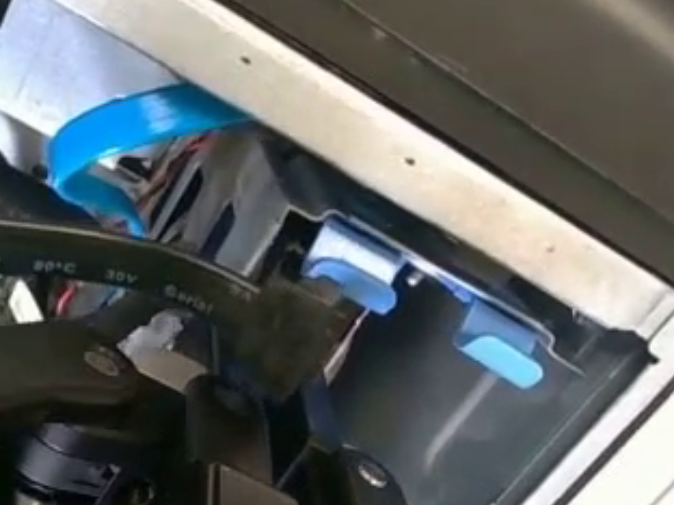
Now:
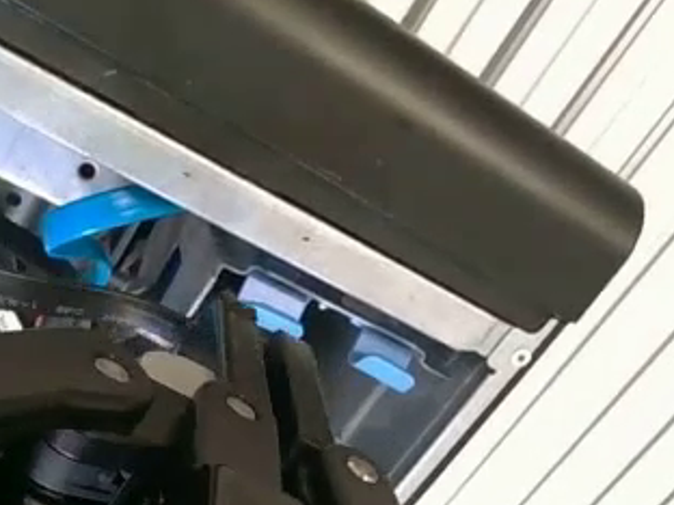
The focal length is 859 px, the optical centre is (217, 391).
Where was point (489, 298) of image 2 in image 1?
[657, 256]
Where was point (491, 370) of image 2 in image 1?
[653, 358]
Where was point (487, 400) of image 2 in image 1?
[642, 402]
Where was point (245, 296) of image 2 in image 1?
[318, 252]
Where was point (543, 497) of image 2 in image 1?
out of view
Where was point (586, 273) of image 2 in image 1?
out of view
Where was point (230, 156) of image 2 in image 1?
[306, 33]
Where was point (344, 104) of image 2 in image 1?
out of view
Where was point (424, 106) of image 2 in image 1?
out of view
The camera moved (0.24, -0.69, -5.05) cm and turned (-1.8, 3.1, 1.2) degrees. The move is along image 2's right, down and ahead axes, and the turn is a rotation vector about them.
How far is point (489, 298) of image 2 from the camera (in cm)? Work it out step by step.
In image 1: (657, 256)
Lens distortion: small
Without the rotation = (657, 256) rotated by (1.8, -3.1, -1.2) degrees = (599, 223)
Disparity in x = 599 - 489 = 110 px
Pixels from centre = 599 - 217 = 382 px
Depth = (focal length × move right - pixels from centre × move ahead) / disparity = (859 × 0.24 - 382 × (-5.05)) / 110 = (206.16 - (-1929.1)) / 110 = 2135.26 / 110 = 19.4 cm
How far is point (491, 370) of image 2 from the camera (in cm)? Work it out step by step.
In image 1: (653, 358)
Lens distortion: small
Without the rotation = (653, 358) rotated by (1.8, -3.1, -1.2) degrees = (596, 324)
Disparity in x = 596 - 491 = 105 px
Pixels from centre = 596 - 217 = 379 px
Depth = (focal length × move right - pixels from centre × move ahead) / disparity = (859 × 0.24 - 379 × (-5.05)) / 105 = (206.16 - (-1913.95)) / 105 = 2120.11 / 105 = 20.2 cm
